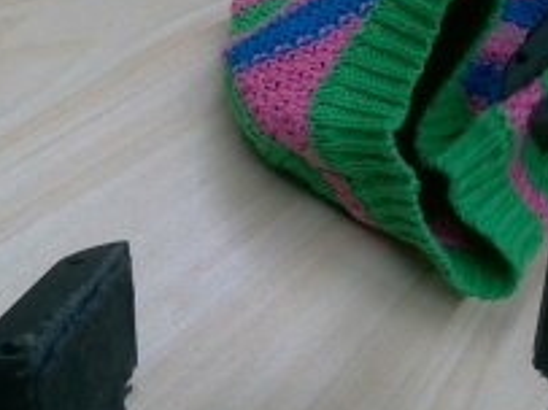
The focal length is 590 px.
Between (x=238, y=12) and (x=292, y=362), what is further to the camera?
(x=238, y=12)

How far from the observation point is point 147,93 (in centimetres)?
19.2

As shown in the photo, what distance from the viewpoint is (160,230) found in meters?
0.162

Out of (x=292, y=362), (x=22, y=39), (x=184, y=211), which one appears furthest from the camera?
(x=22, y=39)

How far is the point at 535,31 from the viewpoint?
0.519ft

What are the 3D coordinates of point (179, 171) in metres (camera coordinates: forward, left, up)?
(0.176, 0.028, 0.010)

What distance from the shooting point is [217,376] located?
140 millimetres

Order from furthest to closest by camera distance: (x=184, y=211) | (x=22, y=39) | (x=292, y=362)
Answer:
(x=22, y=39)
(x=184, y=211)
(x=292, y=362)

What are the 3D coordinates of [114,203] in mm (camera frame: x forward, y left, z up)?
(164, 44, 0)

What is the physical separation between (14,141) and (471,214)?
12.7cm

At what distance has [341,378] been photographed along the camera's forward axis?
0.478 ft

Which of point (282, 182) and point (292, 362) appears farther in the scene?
point (282, 182)

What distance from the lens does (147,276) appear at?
0.152m

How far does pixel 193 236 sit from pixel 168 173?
0.023 metres

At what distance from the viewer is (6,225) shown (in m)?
0.153

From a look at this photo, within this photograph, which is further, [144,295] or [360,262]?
[360,262]

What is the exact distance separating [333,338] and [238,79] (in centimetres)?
8.0

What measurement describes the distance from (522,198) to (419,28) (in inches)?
2.12

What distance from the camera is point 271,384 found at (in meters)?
0.141

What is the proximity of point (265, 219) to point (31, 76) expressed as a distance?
0.283 feet

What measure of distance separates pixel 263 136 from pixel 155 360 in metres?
0.070

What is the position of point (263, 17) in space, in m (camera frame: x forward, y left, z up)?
(0.187, 0.003, 0.058)

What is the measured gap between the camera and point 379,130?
14.5 cm
